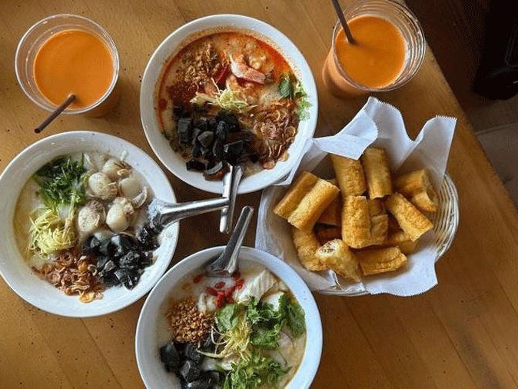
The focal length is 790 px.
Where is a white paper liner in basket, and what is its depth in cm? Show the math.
Position in the image: (401, 161)
Opposite edges: (301, 276), (449, 118)
Size in pixels = sqrt((449 - 301)^2 + (276 - 118)^2) = 216 px
True size ≈ 21.8 cm
Depth = focal length * true size / size in pixels = 790 * 21.8 / 216 = 79.7 cm
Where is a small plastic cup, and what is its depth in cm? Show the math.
Position in the image: (36, 44)
Opposite edges: (25, 32), (117, 103)
Size in pixels = sqrt((117 - 25)^2 + (103 - 32)^2) = 116 px
True size ≈ 11.8 cm
Depth = focal length * true size / size in pixels = 790 * 11.8 / 116 = 80.4 cm
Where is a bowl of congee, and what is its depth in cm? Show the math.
Position in the image: (80, 224)
Opposite edges: (77, 317), (81, 131)
Size in pixels = sqrt((81 - 77)^2 + (317 - 131)^2) = 186 px
True size ≈ 19.1 cm
Depth = focal length * true size / size in pixels = 790 * 19.1 / 186 = 81.1 cm
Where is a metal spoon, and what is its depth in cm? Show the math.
Position in the image: (179, 211)
Opposite edges: (147, 217), (228, 201)
Size in pixels = sqrt((228 - 147)^2 + (217 - 201)^2) = 83 px
True size ≈ 8.2 cm
Depth = focal length * true size / size in pixels = 790 * 8.2 / 83 = 78.0 cm
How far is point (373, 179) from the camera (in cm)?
79.5
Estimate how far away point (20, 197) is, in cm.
81.8
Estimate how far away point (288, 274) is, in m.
0.799
